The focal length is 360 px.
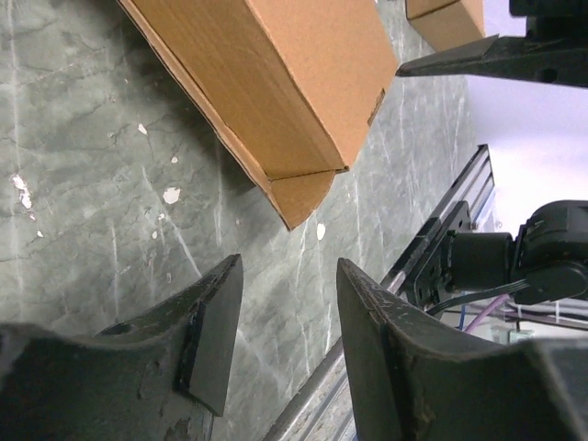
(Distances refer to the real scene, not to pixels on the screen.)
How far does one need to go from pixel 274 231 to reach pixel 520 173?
54.9 cm

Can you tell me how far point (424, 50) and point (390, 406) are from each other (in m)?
0.408

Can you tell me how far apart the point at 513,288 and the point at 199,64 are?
315mm

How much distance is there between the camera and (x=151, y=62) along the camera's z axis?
14.8 centimetres

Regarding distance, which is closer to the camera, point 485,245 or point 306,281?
point 306,281

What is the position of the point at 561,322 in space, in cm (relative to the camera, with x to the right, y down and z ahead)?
(46.6, 17.2, 61.7)

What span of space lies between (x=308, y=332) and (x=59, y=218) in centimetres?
14.9

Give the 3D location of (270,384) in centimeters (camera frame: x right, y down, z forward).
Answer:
(-1.2, 8.7, 19.3)

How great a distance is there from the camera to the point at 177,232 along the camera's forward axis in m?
0.154

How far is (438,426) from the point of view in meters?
0.054

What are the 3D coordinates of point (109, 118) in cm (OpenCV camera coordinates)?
(-6.9, -3.9, 13.4)

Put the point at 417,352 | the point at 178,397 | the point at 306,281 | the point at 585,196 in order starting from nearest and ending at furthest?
the point at 417,352 → the point at 178,397 → the point at 306,281 → the point at 585,196

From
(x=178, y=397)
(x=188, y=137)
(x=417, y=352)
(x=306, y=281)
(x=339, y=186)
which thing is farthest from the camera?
(x=339, y=186)

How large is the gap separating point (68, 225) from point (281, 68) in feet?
0.309

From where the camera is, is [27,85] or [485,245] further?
[485,245]

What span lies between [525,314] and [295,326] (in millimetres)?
605

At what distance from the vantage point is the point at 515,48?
0.627 ft

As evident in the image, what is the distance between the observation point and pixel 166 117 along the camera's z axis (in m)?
0.152

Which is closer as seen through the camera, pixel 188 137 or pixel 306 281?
pixel 188 137

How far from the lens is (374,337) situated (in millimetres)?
86

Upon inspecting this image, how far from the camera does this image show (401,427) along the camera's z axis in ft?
0.220

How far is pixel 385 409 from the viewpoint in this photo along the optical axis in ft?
0.256

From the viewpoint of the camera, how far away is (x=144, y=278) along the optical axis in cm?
14.3
